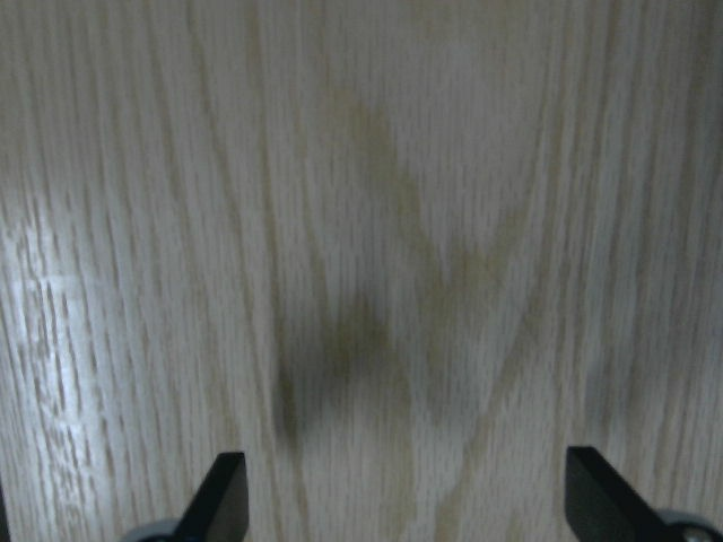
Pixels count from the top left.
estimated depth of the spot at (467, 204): 17 centimeters.
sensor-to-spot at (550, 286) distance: 18 centimeters.
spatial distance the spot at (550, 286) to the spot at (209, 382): 12 centimeters.
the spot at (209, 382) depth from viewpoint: 18 centimeters.
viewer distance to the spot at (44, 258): 17 centimeters.
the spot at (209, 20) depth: 16 centimeters.
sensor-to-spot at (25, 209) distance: 17 centimeters.
